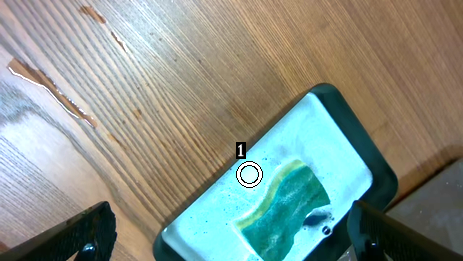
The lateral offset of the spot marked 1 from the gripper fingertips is 2 cm to the right.
